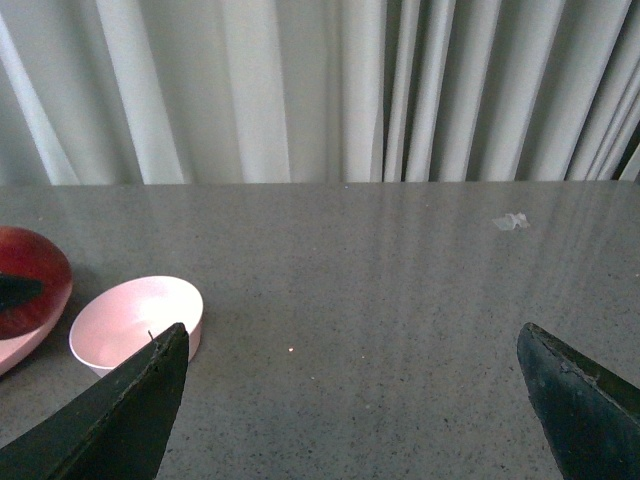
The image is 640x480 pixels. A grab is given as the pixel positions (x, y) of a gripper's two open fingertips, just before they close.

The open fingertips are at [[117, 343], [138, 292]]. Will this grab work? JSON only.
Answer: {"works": false, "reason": "slips"}

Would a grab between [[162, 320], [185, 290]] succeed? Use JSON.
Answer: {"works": true}

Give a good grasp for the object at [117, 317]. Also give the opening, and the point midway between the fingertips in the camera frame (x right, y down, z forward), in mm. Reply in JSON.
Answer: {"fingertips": [[166, 328], [218, 301]], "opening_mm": 59, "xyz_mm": [-130, 72, 408]}

